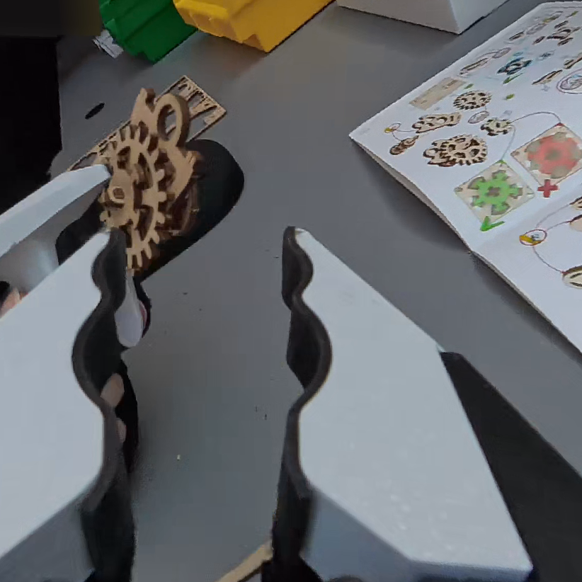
What's the camera's distance to the grey table at [493, 324]? (Unit: millimetres)
245 mm
How much distance separates the camera from the spot at pixel [277, 501]? (Unit: millimetres)
228 mm
Tell me how far it is between the spot at pixel [395, 397] and the grey table at [493, 324]. (Unit: millimetres)
169 mm
How far back from the lens is the spot at pixel [395, 397]? (Unit: millimetres)
88 mm
Is the spot at pixel [249, 461] less than 570 mm out from the lens?
yes
please estimate depth for the spot at pixel [328, 287]
(Unit: millimetres)
112 mm
Need depth of the spot at pixel [270, 342] from the camera. (Unit: millimetres)
297 mm
The spot at pixel [352, 538] vs the spot at pixel [154, 192], which is nearer the lens?
the spot at pixel [352, 538]
